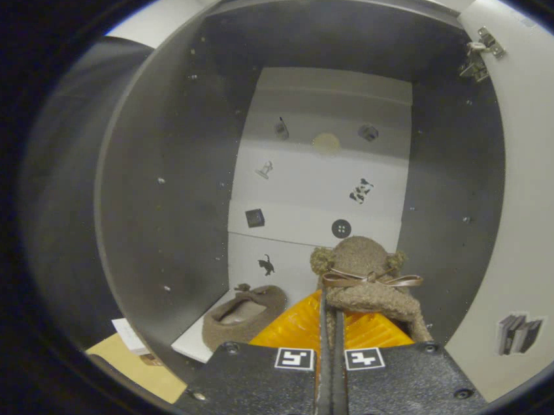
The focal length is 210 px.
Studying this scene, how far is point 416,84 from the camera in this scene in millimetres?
282

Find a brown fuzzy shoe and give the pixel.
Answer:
(370, 278)

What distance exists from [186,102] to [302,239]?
336 millimetres

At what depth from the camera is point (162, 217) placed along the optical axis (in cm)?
24.8

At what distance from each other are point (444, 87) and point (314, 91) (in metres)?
0.261

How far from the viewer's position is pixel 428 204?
24.7 cm

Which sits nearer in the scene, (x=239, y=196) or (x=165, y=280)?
(x=165, y=280)

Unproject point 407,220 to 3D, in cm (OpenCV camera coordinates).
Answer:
(22.7, 2.8, 31.9)

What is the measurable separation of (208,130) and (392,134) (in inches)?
13.24

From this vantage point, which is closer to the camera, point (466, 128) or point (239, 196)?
point (466, 128)

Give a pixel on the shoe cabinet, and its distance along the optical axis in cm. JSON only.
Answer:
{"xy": [321, 160], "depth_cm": 38.0}

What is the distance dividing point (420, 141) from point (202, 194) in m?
0.382

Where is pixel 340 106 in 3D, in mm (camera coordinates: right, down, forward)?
(115, -235, 361)

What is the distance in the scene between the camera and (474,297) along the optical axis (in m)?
0.105

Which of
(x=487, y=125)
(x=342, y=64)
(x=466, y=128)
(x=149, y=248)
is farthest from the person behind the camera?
(x=342, y=64)

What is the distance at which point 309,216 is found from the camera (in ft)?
1.285

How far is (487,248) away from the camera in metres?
0.107

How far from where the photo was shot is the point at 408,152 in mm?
334

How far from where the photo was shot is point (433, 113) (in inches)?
8.92
